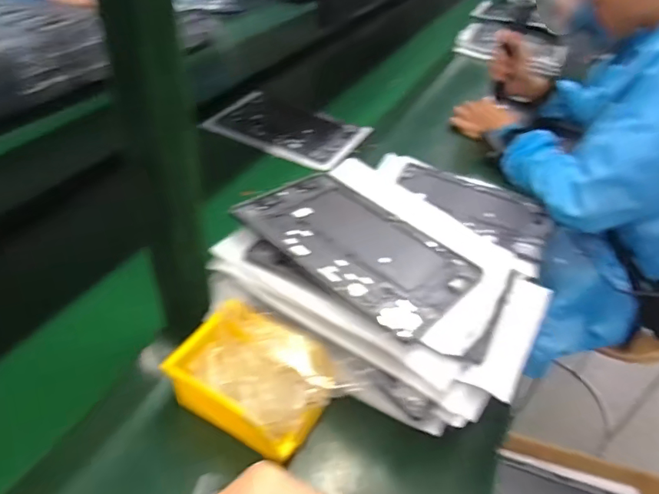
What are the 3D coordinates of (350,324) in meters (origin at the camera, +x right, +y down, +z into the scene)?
(0.021, 0.076, 0.475)

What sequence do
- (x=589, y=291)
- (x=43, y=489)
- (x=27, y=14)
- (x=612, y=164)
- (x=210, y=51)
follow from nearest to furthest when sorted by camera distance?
(x=43, y=489) → (x=612, y=164) → (x=589, y=291) → (x=27, y=14) → (x=210, y=51)

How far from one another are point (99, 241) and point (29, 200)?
5.24 inches

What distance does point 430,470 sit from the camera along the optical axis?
0.499m

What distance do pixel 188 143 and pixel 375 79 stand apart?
0.976 metres

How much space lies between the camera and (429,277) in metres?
0.532

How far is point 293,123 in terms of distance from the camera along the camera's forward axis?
972 millimetres

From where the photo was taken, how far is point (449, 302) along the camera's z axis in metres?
0.511

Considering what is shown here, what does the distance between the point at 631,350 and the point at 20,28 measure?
135.8 centimetres

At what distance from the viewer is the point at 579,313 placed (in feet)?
2.996

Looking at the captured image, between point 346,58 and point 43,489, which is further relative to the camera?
point 346,58

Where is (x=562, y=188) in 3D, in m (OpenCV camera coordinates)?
(0.377, -0.095, 0.782)

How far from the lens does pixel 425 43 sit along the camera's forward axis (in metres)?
1.441

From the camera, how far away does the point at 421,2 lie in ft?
5.791

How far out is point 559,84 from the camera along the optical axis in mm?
1043

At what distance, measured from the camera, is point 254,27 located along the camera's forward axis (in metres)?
1.393

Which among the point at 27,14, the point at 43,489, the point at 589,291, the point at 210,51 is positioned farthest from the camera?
the point at 210,51

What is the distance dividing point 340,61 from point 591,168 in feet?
2.728

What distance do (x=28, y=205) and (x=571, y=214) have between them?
88.4 centimetres

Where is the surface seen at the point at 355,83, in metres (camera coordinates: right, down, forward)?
(0.068, -0.434, 1.285)

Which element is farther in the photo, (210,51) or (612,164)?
(210,51)

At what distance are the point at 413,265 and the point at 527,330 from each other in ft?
0.467

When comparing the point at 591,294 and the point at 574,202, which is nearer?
the point at 574,202
